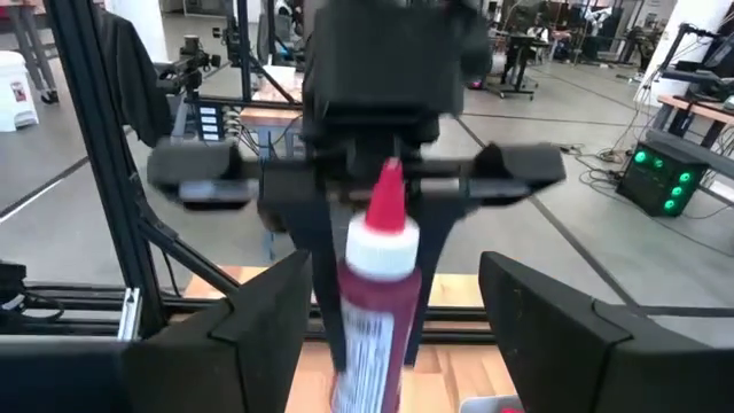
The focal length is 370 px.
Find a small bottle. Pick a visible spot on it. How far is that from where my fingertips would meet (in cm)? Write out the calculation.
Where the fingertips would meet: at (401, 267), depth: about 10.9 cm
Small bottle: at (373, 304), depth: about 13.6 cm
Ahead = object depth - fingertip depth = 13.6 - 10.9 = 2.7 cm
Right of the fingertips: about -0.8 cm
Down from the fingertips: about 1.8 cm
Distance = sqrt(ahead^2 + right^2 + down^2) = sqrt(2.7^2 + (-0.8)^2 + 1.8^2) = 3.3 cm
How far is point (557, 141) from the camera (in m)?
4.36
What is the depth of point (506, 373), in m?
0.62
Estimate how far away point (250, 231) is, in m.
2.30
